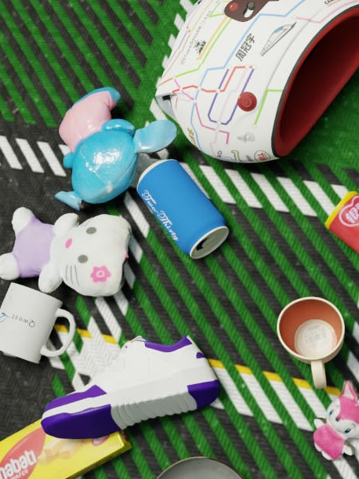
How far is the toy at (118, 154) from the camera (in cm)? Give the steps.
Edge pixels: (164, 119), (77, 209)
Actual span ~ 19.6 cm
Span in pixels = sqrt((164 - 77)**2 + (209 - 119)**2) = 125 px
Focal length ~ 720 px
Distance = focal length * actual span / span in pixels = 720 * 19.6 / 125 = 112.9 cm
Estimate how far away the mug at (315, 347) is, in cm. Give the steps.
Edge pixels: (316, 296), (316, 389)
Actual span ~ 12.3 cm
Span in pixels = 389 - 296 = 93 px
Distance = focal length * actual span / span in pixels = 720 * 12.3 / 93 = 95.2 cm
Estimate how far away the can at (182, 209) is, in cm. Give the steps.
Edge pixels: (148, 166), (214, 251)
Actual span ~ 16.2 cm
Span in pixels = sqrt((214 - 148)**2 + (251 - 166)**2) = 108 px
Distance = focal length * actual span / span in pixels = 720 * 16.2 / 108 = 108.0 cm
